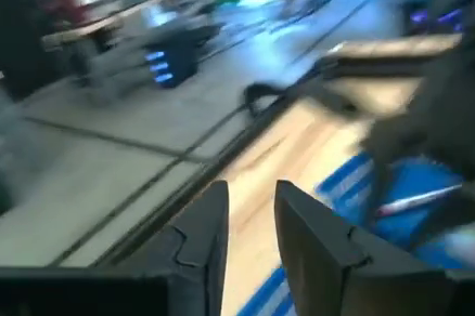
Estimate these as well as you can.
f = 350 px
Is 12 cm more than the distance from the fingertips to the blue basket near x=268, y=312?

nope

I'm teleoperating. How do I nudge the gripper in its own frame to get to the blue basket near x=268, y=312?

2.6 cm right, 16.7 cm down and 11.4 cm forward

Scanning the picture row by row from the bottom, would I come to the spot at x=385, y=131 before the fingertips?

nope

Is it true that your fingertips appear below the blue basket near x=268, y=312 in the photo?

nope

